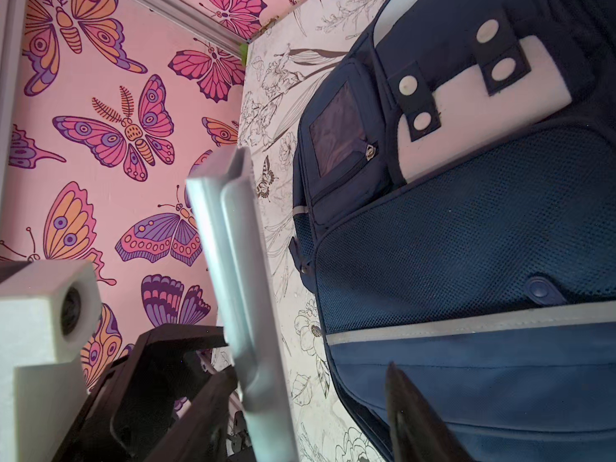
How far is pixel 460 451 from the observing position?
0.061 m

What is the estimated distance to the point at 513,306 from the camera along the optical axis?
0.174 metres

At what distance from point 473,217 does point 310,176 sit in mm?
210

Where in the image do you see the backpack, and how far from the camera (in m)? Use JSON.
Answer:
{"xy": [520, 242], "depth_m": 0.175}

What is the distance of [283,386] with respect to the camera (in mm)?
99

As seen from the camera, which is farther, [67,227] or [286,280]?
[67,227]

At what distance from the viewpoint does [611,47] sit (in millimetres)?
166

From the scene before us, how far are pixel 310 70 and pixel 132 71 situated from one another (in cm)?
37.7

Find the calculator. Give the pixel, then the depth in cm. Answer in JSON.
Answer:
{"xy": [234, 287], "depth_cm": 8.7}

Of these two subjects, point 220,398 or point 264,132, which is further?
point 264,132

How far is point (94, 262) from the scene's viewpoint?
1.821ft

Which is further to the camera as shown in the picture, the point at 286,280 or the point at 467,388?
the point at 286,280

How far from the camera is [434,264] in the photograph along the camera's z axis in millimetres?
213

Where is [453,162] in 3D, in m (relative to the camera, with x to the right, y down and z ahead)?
(0.105, -0.046, 0.205)

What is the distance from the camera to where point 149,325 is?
0.630 meters

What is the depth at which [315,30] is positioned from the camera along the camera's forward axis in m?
0.481

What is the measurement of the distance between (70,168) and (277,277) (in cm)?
42.8

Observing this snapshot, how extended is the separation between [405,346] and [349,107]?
0.793 feet

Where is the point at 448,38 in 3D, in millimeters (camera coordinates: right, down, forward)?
(114, -146, 230)
